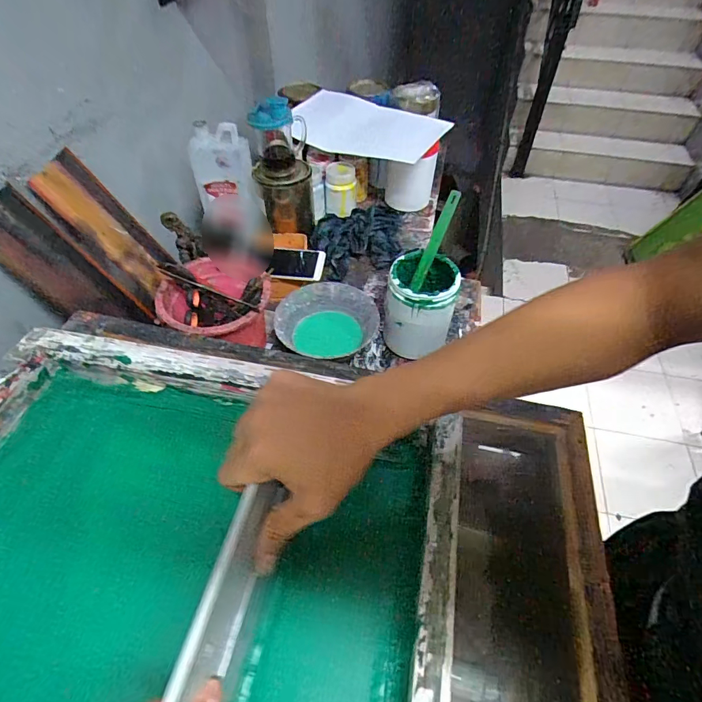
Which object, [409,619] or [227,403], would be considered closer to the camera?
[409,619]

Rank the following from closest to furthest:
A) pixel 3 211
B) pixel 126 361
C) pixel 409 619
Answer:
pixel 409 619
pixel 126 361
pixel 3 211

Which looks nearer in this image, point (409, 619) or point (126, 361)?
point (409, 619)

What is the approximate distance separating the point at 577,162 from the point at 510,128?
43.6 cm

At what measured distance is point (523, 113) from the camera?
2.368 metres

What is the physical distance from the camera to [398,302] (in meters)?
0.595

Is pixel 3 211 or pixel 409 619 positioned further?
pixel 3 211

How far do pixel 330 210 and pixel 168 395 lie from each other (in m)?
0.615

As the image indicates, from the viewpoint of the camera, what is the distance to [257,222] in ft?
2.496

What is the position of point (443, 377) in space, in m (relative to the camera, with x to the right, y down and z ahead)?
(0.070, 0.020, 0.321)

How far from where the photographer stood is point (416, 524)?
347 mm

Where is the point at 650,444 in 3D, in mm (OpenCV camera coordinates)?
(1013, 315, 1430)

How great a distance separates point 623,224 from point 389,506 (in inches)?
101.12

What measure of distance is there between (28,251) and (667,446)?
1767 mm

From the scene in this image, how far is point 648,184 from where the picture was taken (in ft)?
7.558

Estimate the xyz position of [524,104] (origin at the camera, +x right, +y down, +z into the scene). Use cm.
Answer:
(96.1, -136.8, 234.6)

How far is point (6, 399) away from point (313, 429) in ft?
1.045

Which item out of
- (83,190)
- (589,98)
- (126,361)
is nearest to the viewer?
(126,361)

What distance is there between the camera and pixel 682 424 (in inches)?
57.04

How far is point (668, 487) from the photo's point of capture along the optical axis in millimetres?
1385

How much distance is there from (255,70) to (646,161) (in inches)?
85.45

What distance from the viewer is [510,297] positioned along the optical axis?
1913mm

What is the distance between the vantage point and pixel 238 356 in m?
0.485
